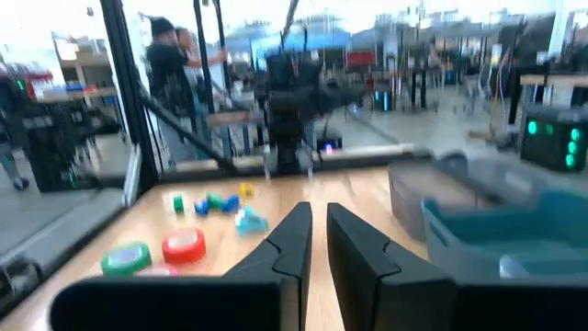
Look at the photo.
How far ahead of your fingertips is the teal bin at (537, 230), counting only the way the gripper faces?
9.3 in
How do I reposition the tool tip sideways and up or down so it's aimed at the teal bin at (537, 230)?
Right: 12.2 in / down: 6.3 in
